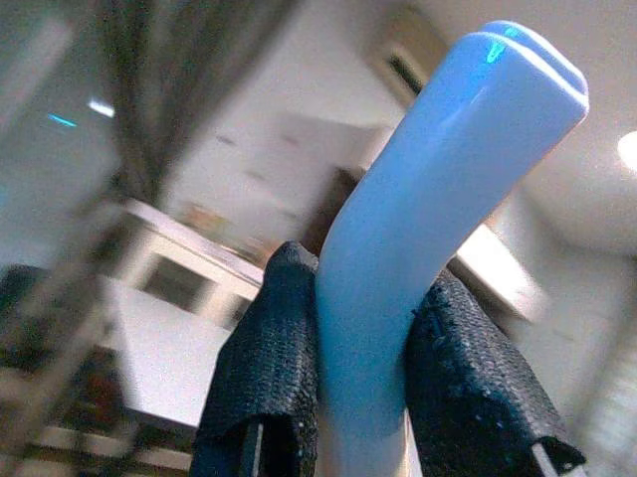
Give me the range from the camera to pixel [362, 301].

7.1 centimetres

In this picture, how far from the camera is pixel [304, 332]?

6.7 centimetres

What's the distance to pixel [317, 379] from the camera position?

6.5 centimetres

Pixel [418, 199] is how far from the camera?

6.8 centimetres

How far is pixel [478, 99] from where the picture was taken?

6.4 centimetres

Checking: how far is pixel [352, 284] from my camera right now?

7.1 centimetres

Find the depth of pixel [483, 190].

6.9 centimetres

